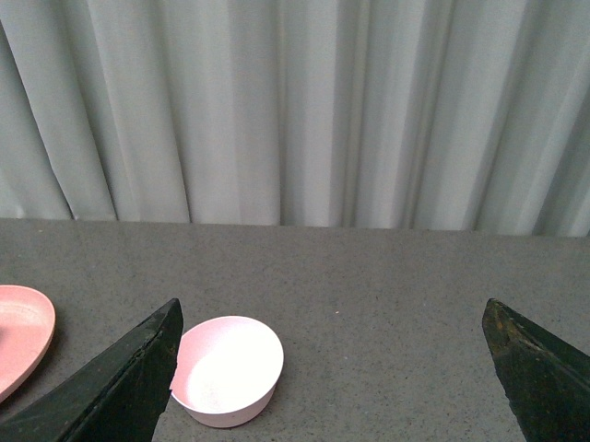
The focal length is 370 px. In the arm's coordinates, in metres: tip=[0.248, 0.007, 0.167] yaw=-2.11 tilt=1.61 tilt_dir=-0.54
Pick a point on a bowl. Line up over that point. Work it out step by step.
Bowl: pixel (226, 370)
Where the gripper would land: below the picture
Gap right in the picture ≈ -0.093 m
Gap up in the picture ≈ 0.218 m
Picture right, in the arm's axes = (cos(yaw), sin(yaw)) = (cos(-2.11), sin(-2.11)) = (-0.513, -0.858)
Picture up, in the arm's axes = (-sin(yaw), cos(yaw)) = (0.858, -0.513)
Move = gap right · picture right + gap up · picture up = -0.093 · (-0.513, -0.858) + 0.218 · (0.858, -0.513) = (0.235, -0.032) m
Target = tip + move = (0.248, 0.007) + (0.235, -0.032) = (0.483, -0.025) m
Length of the move = √(0.235² + (-0.032)²) = 0.237 m
Lined up before the move (within 0.02 m)? 0.237 ≥ 0.02, so no
